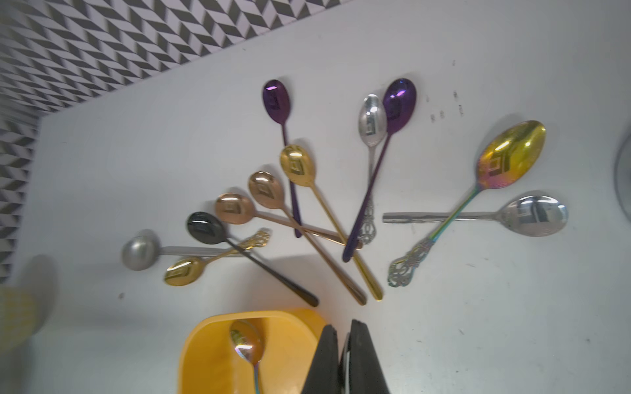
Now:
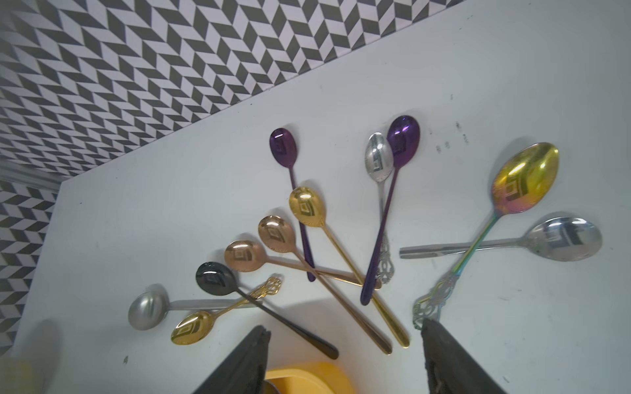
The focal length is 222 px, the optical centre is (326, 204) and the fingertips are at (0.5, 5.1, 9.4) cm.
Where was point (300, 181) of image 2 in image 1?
[292, 139]
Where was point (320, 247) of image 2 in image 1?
[308, 206]
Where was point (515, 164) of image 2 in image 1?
[503, 141]
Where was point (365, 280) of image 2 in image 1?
[348, 240]
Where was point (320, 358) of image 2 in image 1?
[302, 304]
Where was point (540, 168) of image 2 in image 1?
[525, 147]
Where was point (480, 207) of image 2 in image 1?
[464, 180]
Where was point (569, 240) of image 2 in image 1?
[536, 217]
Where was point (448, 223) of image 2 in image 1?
[432, 193]
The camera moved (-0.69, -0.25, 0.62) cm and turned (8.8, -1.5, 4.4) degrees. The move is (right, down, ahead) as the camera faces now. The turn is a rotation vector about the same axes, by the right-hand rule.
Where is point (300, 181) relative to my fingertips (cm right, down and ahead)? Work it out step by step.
In image 1: (292, 139)
Lens distortion: small
Without the rotation = (292, 139) rotated by (-8.8, 1.5, -4.4) degrees = (295, 177)
Shift in x = 295 - 300 = -5 px, too small to triangulate
Depth ≈ 31.7 cm
Right of the camera ≈ -3.7 cm
Down from the camera ≈ -3.1 cm
Offset = (right, down, depth) - fingertips = (-3.7, -3.1, 31.7) - (0.5, 5.1, 9.4) = (-4.2, -8.2, 22.3) cm
Would closing now pinch that exact spot? no
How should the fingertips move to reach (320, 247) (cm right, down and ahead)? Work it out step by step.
In image 1: (308, 206)
Lens distortion: small
Without the rotation = (308, 206) rotated by (-8.8, 1.5, -4.4) degrees = (315, 242)
Shift in x = 315 - 320 = -5 px, too small to triangulate
Depth ≈ 28.0 cm
Right of the camera ≈ -0.8 cm
Down from the camera ≈ 5.0 cm
Offset = (right, down, depth) - fingertips = (-0.8, 5.0, 28.0) - (0.5, 5.1, 9.4) = (-1.3, -0.1, 18.6) cm
Would closing now pinch that exact spot? no
